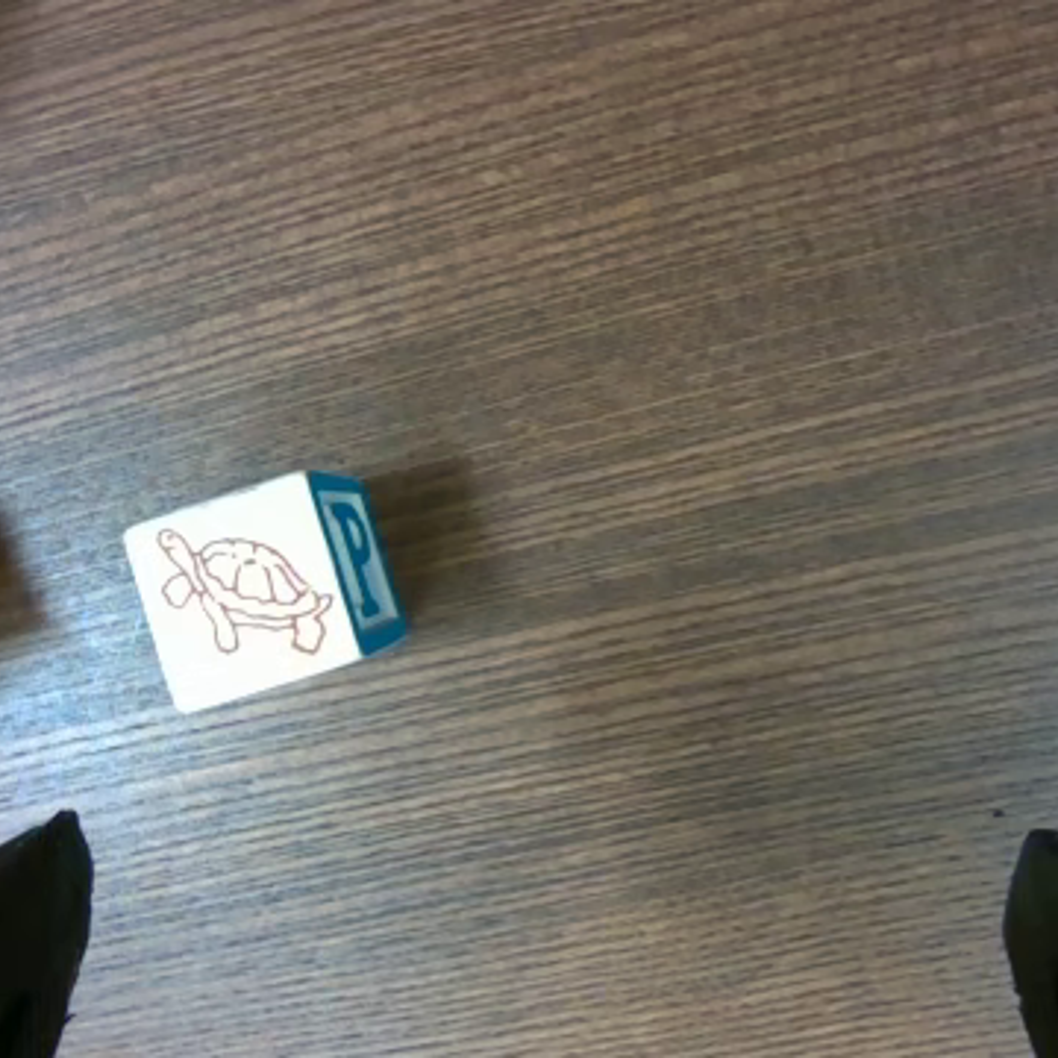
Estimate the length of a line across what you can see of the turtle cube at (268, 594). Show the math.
True size ≈ 2.9 cm
Endpoints: (237, 495), (296, 680)
Apparent size = √((296 - 237)² + (680 - 495)²) = 194 px
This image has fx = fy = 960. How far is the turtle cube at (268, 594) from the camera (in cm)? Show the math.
Depth = focal length · true size / apparent size = 960 · 2.9 / 194 = 14.4 cm
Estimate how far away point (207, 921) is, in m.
0.174
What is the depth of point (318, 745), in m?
0.172
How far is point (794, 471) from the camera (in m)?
0.164
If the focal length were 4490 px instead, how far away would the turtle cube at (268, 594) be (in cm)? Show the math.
Depth = focal length · true size / apparent size = 4490 · 2.9 / 194 = 67.1 cm
